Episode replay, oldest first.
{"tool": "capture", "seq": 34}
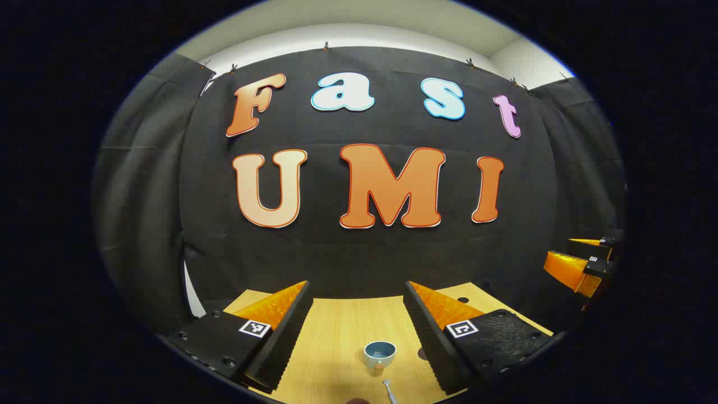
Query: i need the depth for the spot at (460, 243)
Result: 64.7cm
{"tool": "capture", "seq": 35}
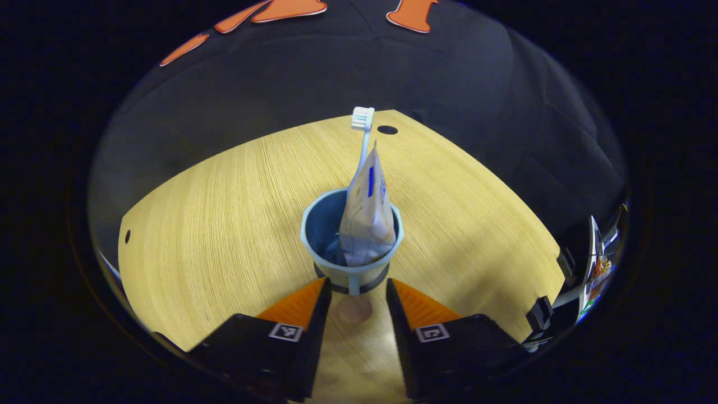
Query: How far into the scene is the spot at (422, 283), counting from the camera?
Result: 18.5cm
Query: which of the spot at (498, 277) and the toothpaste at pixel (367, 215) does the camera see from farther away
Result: the spot at (498, 277)
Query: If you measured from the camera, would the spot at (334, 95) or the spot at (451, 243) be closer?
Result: the spot at (451, 243)
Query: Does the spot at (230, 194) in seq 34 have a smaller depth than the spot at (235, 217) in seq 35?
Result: no
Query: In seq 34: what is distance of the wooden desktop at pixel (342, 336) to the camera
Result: 45.8cm
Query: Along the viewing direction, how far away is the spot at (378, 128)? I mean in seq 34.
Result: 58.6cm
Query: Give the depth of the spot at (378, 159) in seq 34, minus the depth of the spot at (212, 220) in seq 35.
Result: 36.6cm
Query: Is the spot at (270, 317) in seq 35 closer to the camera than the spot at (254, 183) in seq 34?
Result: yes
